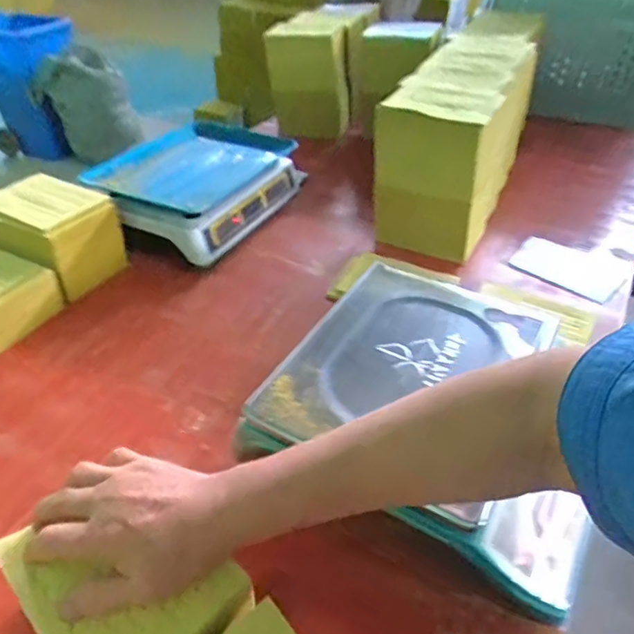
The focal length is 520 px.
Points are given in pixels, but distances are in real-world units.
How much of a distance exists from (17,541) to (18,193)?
1.855 ft

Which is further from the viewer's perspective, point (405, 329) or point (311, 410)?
point (405, 329)

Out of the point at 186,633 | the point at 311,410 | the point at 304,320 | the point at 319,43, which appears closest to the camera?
the point at 186,633

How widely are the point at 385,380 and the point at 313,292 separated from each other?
0.300m

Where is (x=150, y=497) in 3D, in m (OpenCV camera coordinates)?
(-0.113, 0.123, 0.345)

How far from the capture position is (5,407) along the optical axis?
0.591m

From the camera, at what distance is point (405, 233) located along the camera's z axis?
88.4 centimetres

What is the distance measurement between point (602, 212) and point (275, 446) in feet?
2.883

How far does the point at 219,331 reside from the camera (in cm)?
70.5

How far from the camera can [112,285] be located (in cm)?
77.0

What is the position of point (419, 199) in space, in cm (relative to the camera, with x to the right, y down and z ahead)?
(15.9, -18.2, 81.9)

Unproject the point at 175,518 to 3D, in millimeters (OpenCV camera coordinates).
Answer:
(-95, 134, 337)

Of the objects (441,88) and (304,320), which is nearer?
(304,320)

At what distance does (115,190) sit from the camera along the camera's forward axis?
0.783 m

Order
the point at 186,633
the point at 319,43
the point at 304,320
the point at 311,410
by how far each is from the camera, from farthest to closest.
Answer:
the point at 319,43, the point at 304,320, the point at 311,410, the point at 186,633

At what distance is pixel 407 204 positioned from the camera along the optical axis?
84.2 cm

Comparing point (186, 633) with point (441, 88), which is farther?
point (441, 88)

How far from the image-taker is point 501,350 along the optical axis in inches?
21.50

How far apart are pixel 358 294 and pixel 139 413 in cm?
28.8

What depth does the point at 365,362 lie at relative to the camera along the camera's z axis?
0.532m

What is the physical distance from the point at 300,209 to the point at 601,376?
2.516ft

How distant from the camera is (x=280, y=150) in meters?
0.944

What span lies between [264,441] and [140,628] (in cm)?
19.0
